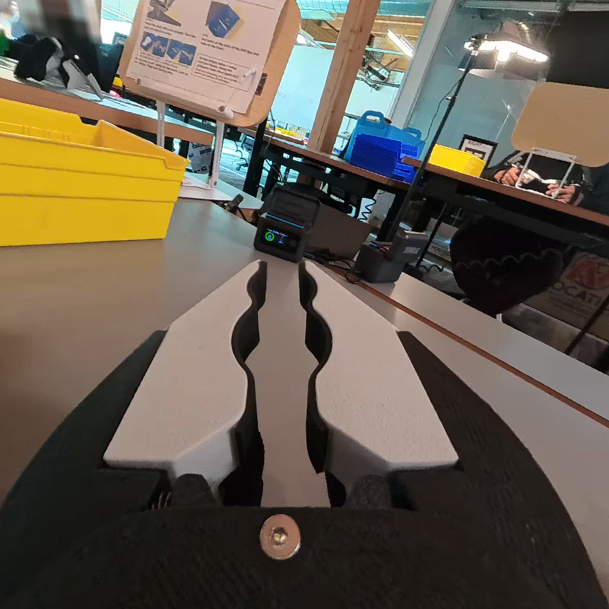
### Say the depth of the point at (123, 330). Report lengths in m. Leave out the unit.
0.26

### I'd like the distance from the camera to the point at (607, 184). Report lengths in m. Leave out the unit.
1.80

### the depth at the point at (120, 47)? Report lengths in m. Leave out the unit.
1.62

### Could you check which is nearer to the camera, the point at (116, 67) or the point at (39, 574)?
point at (39, 574)

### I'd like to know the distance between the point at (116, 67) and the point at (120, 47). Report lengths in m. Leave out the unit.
0.23

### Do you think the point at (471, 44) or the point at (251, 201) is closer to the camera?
point at (251, 201)

